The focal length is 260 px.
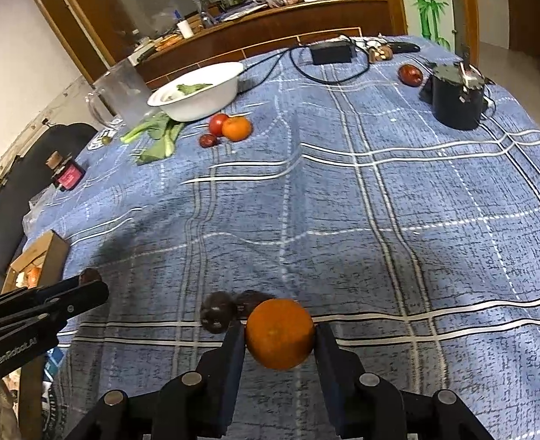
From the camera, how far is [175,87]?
392 millimetres

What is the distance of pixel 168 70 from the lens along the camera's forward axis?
0.936m

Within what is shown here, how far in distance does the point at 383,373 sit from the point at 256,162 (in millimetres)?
201

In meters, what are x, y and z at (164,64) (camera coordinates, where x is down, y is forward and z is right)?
(-0.668, 0.908, -0.437)

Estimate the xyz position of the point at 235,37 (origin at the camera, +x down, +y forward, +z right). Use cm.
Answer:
(-63.9, 75.1, -12.2)

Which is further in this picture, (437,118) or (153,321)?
(437,118)

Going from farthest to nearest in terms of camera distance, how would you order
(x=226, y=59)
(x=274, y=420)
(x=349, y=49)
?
(x=226, y=59) > (x=349, y=49) > (x=274, y=420)

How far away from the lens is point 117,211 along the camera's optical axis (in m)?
0.302

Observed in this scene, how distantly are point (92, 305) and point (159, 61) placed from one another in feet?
3.604

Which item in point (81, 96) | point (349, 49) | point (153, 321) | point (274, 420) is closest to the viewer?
point (274, 420)

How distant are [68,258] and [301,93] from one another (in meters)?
0.375

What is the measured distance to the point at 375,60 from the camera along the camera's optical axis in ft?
1.150

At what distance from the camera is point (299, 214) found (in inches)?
7.53

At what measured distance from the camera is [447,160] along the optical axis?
191 mm

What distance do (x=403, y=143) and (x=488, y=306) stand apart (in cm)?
16.6

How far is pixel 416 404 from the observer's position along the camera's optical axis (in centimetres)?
5.7

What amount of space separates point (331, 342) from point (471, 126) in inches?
10.16

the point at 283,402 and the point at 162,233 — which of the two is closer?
the point at 283,402

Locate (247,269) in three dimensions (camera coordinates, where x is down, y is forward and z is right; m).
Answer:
(0.034, 0.182, -0.016)

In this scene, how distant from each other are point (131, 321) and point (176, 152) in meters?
0.230

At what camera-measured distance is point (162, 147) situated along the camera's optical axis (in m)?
0.354

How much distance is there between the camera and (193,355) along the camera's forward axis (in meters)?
0.155

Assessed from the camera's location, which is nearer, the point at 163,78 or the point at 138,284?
the point at 138,284
